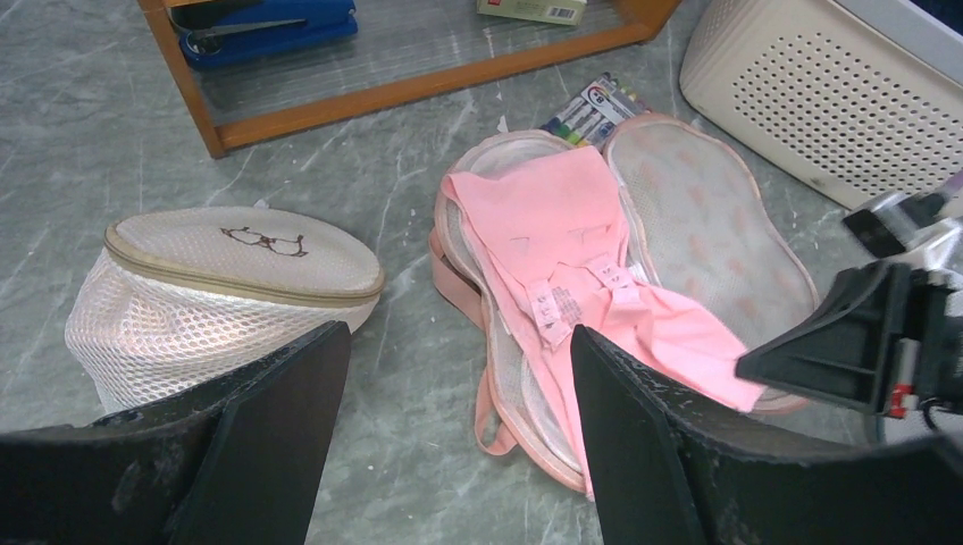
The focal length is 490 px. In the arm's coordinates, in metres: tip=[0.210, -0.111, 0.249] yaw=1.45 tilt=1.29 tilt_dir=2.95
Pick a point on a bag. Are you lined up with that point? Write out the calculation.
Bag: at (215, 281)
Going straight down, the gripper lands at: (394, 419)
Offset right in the image ≈ -0.104 m
Offset up in the image ≈ 0.050 m
Image right, in the arm's axes = (cos(yaw), sin(yaw)) = (cos(1.45), sin(1.45)) = (0.121, 0.993)
Image up, in the arm's axes = (-sin(yaw), cos(yaw)) = (-0.993, 0.121)
Move = offset right × image right + offset up × image up = -0.104 × (0.121, 0.993) + 0.050 × (-0.993, 0.121) = (-0.062, -0.097) m
New position = tip + move = (0.210, -0.111) + (-0.062, -0.097) = (0.148, -0.208) m
Length of the move = √((-0.062)² + (-0.097)²) = 0.115 m
Lined up (within 0.02 m)? 0.115 ≥ 0.02, so no
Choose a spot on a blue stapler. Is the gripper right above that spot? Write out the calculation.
Blue stapler: at (235, 31)
Going straight down, the gripper lands at: (394, 419)
Offset right in the image ≈ -0.162 m
Offset up in the image ≈ 0.308 m
Image right, in the arm's axes = (cos(yaw), sin(yaw)) = (cos(1.45), sin(1.45)) = (0.121, 0.993)
Image up, in the arm's axes = (-sin(yaw), cos(yaw)) = (-0.993, 0.121)
Move = offset right × image right + offset up × image up = -0.162 × (0.121, 0.993) + 0.308 × (-0.993, 0.121) = (-0.325, -0.124) m
New position = tip + move = (0.210, -0.111) + (-0.325, -0.124) = (-0.115, -0.235) m
Length of the move = √((-0.325)² + (-0.124)²) = 0.348 m
Lined up (within 0.02 m)? 0.348 ≥ 0.02, so no
